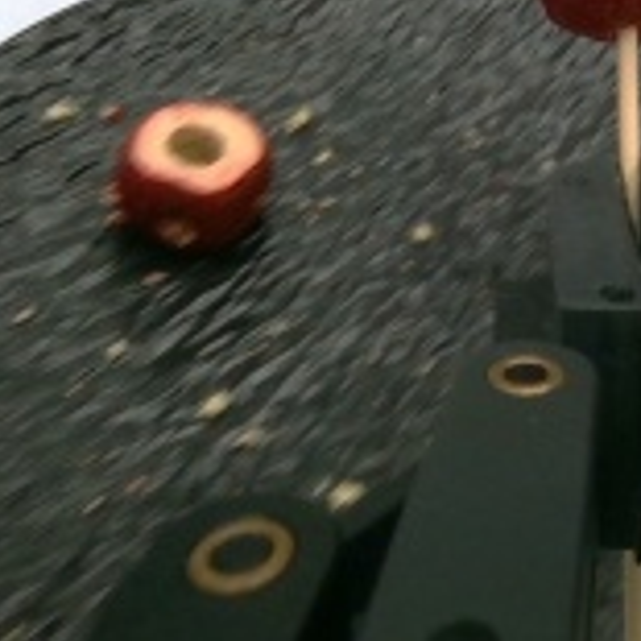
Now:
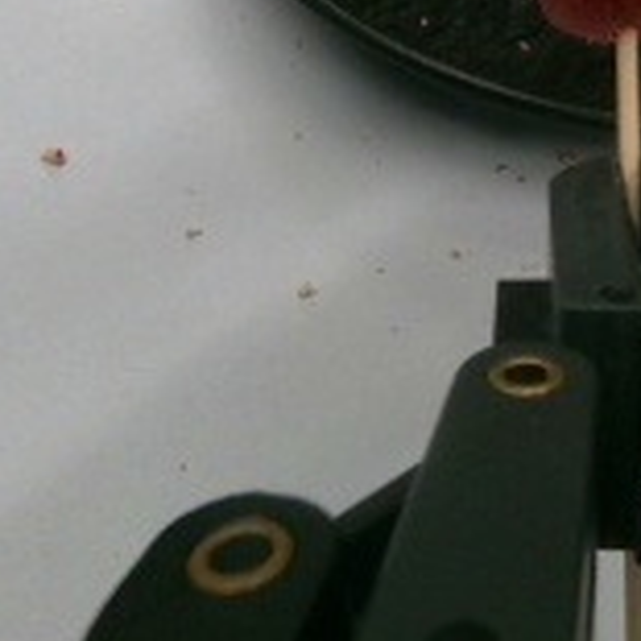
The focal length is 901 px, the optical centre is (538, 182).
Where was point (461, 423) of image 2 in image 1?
on the gripper
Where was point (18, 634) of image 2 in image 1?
out of view
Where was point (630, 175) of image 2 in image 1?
on the gripper
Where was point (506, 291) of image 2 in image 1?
on the gripper
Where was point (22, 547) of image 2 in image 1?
out of view
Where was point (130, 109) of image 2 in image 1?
out of view
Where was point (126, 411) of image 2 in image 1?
out of view
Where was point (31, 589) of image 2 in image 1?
out of view
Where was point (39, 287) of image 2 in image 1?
out of view
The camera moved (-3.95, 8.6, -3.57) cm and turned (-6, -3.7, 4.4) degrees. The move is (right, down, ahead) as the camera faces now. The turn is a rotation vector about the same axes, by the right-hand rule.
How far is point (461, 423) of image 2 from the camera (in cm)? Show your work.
In image 1: it moves with the camera, so can't triangulate
Depth by eye ≈ 6.6 cm
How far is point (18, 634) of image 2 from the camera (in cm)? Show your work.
In image 1: out of view, so can't triangulate
Depth by eye ≈ 12.0 cm
